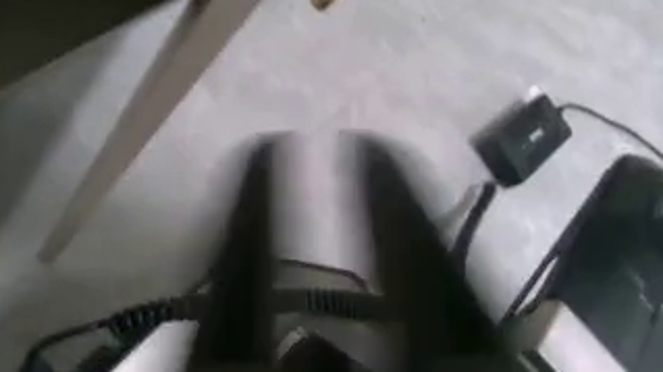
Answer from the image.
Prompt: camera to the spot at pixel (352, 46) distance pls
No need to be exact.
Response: Somewhere near 1.09 m.

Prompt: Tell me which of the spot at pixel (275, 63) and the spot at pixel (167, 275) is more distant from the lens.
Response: The spot at pixel (275, 63) is further away.

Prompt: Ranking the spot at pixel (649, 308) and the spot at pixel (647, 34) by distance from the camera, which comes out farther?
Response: The spot at pixel (647, 34) is farther.

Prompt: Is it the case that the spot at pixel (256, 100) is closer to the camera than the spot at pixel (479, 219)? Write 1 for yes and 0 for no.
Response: 1

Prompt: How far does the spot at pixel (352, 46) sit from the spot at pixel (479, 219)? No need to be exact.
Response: Roughly 0.35 m in a straight line.

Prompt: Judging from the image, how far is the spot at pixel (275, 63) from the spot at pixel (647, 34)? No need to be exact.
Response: Close to 1.11 m.

